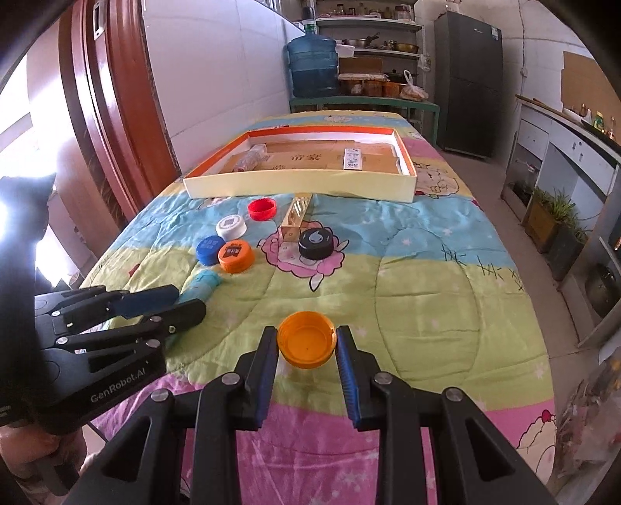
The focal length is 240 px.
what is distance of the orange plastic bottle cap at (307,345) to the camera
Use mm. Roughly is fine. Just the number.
119
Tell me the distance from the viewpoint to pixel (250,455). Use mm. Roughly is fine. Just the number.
98
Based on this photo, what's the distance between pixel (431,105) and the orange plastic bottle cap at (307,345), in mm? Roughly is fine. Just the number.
1341
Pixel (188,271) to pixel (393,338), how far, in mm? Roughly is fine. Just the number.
182
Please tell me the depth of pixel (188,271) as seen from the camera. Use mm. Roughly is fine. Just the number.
203
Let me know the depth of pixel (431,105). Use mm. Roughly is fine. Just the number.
892
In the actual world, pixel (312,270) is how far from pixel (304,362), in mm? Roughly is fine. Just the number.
88
